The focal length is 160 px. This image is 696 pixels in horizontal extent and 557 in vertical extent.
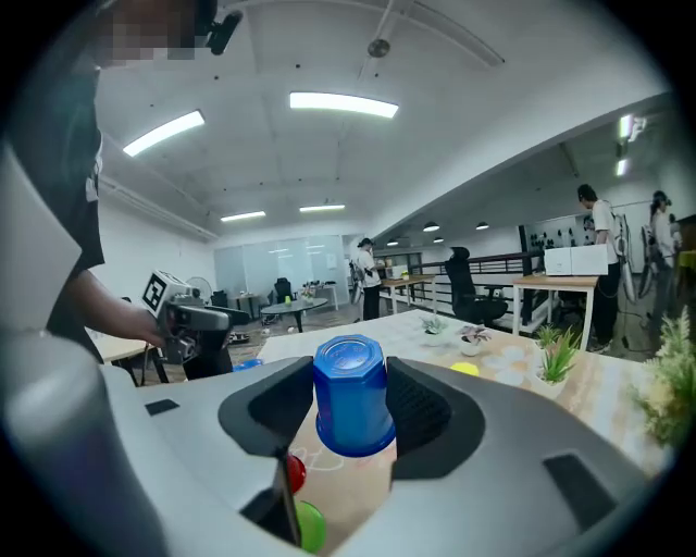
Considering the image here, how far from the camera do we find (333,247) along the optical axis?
5345mm

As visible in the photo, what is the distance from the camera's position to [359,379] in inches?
3.46

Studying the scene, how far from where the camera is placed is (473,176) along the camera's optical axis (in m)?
1.79

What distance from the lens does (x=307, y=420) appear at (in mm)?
242

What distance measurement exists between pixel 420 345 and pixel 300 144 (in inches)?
151.36

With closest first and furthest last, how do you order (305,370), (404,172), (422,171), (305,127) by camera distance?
(305,370) → (305,127) → (422,171) → (404,172)

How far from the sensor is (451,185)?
2205 millimetres

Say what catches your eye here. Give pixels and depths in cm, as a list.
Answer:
- blue cup (352, 394): 8.7 cm

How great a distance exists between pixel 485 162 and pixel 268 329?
4.81 metres

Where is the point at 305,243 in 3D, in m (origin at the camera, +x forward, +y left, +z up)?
(5.123, 1.410, 1.088)

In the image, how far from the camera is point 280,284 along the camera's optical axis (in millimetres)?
4631

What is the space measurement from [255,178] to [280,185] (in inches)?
27.97

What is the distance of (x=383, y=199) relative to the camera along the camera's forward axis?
4.50 meters

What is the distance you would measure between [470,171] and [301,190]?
4.19 m

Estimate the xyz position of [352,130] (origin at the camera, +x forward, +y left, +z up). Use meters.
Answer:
(2.480, -0.074, 2.762)

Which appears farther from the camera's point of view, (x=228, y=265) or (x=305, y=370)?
(x=228, y=265)

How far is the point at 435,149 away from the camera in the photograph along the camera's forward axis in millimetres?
2306

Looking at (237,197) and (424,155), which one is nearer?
(424,155)
